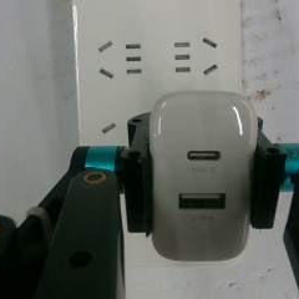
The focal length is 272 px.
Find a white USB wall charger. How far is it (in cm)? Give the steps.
Location: (202, 174)
Opposite edges: (203, 91), (203, 260)
Apparent size = 260 - 91 = 169 px
Actual size ≈ 6.0 cm
Distance = focal length * actual size / apparent size = 272 * 6.0 / 169 = 9.7 cm
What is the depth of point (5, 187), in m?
0.175
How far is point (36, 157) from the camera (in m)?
0.173
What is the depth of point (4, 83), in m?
0.171
